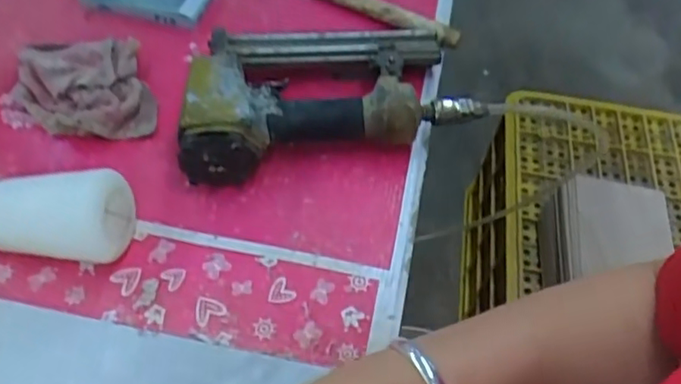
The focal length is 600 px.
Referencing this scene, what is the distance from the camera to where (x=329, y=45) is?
55.6 cm

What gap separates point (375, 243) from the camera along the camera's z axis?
0.47 m

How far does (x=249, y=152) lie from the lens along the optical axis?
46.5cm

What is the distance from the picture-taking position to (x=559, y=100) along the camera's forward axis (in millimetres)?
1122

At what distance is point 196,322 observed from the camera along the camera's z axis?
16.68 inches

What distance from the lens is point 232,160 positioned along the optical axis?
46.5cm

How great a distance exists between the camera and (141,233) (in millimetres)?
467

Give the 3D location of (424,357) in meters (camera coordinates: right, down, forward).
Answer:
(0.045, 0.089, 0.327)

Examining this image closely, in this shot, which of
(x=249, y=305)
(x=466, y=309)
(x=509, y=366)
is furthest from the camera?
(x=466, y=309)

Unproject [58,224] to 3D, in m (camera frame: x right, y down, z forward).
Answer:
(-0.194, 0.022, 0.417)

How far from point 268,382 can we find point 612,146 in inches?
34.53

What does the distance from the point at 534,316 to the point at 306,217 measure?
0.20 metres

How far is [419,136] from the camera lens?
53.0 cm

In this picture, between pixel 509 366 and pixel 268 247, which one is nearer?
pixel 509 366

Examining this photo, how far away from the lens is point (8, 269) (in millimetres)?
446

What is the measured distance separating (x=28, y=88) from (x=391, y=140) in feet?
1.07

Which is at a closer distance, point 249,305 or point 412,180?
point 249,305

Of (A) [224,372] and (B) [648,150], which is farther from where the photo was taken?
(B) [648,150]

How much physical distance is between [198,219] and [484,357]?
0.25 metres

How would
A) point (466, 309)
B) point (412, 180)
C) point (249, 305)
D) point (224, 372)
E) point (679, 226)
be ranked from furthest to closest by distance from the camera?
point (466, 309) → point (679, 226) → point (412, 180) → point (249, 305) → point (224, 372)

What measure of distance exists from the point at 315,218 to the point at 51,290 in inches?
7.90

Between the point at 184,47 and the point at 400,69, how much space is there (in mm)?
214

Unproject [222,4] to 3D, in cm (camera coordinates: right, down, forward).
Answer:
(-12.9, -20.5, 66.3)
